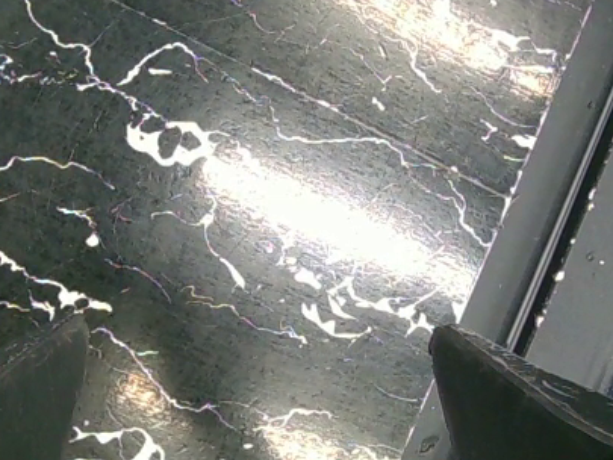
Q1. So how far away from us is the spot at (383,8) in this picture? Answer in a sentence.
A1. The estimated depth of the spot at (383,8) from the camera is 32.1cm.

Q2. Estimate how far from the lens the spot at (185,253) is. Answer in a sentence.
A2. The estimated depth of the spot at (185,253) from the camera is 29.8cm.

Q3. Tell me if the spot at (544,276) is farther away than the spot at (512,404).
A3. Yes

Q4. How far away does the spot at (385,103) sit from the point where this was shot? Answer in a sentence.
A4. The camera depth at the spot at (385,103) is 32.1cm.

